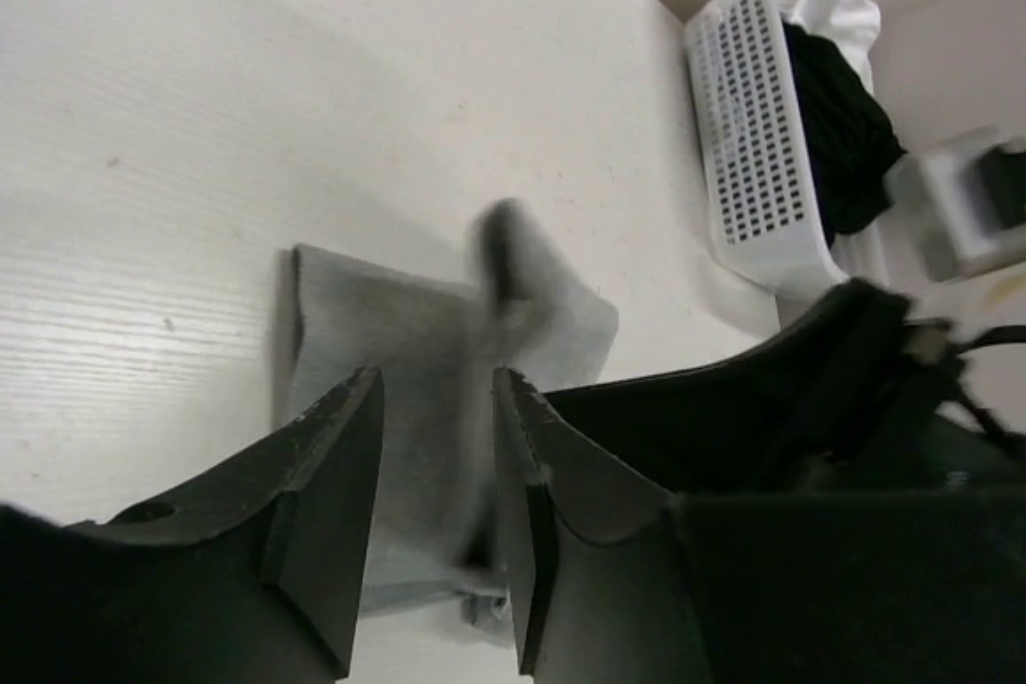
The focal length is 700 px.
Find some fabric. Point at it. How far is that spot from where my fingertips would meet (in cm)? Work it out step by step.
Where the fingertips would meet: at (434, 384), depth: about 14.9 cm
Fabric: at (854, 146), depth: about 71.8 cm
Forward = object depth - fingertip depth = 71.8 - 14.9 = 56.9 cm
Right of the fingertips: about 42.1 cm
Down from the fingertips: about -18.4 cm
Straight-line distance = sqrt(forward^2 + right^2 + down^2) = sqrt(56.9^2 + 42.1^2 + (-18.4)^2) = 73.1 cm
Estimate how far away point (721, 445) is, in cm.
20.6
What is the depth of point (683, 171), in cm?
65.5
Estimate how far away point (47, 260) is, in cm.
23.8
